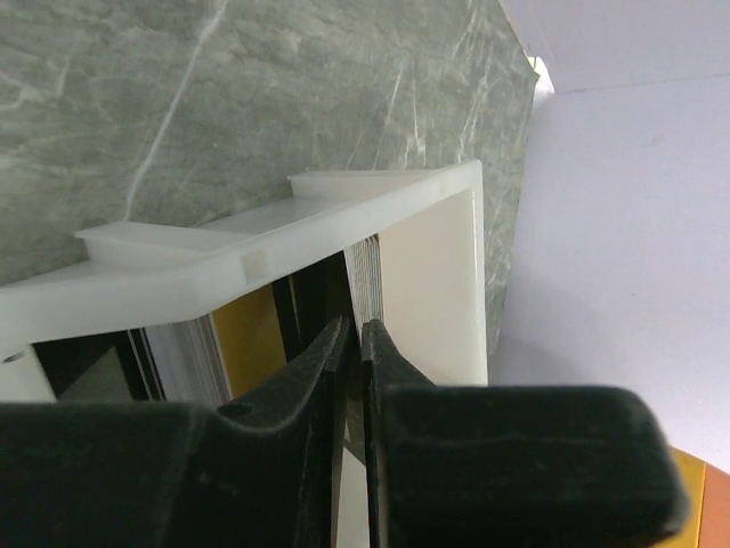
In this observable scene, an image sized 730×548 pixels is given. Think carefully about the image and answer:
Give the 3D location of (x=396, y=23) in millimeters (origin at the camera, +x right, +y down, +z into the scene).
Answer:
(13, -144, 259)

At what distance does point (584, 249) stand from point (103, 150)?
1.522 ft

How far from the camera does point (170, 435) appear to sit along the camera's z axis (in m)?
0.032

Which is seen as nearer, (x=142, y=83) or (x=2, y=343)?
(x=2, y=343)

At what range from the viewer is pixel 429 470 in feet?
0.099

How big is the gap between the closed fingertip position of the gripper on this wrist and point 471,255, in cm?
6.5

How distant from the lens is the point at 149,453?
3.1 centimetres

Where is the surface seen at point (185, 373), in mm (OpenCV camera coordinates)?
(-67, 37, 160)

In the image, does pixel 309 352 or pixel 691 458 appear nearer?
pixel 309 352

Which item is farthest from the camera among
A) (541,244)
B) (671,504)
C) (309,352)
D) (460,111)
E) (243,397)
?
(541,244)

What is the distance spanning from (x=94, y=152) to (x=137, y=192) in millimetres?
18

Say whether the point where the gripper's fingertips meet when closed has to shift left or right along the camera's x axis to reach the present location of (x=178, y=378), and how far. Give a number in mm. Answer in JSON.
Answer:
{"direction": "left", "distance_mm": 66}

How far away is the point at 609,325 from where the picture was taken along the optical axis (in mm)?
461

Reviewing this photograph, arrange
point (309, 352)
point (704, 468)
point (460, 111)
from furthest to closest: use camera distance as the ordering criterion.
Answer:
1. point (460, 111)
2. point (704, 468)
3. point (309, 352)

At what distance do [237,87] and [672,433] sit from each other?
18.63 inches

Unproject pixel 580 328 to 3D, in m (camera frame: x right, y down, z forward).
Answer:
(0.220, 0.061, 0.477)

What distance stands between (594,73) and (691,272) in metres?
0.228

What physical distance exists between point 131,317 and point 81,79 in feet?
0.304

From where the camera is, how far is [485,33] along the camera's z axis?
1.164ft

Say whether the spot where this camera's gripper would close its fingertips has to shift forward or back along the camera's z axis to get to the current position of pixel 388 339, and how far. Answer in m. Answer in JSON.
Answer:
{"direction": "back", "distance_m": 0.031}

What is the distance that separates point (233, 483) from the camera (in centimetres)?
4.0

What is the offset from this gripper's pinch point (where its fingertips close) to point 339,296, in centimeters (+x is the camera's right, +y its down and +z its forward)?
(-1.2, -0.6, 5.0)

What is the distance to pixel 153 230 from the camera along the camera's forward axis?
0.424 feet

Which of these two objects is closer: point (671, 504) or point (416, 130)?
point (671, 504)

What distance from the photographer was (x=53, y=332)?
0.088 m

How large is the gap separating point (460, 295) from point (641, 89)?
0.419 m

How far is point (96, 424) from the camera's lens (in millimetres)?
33
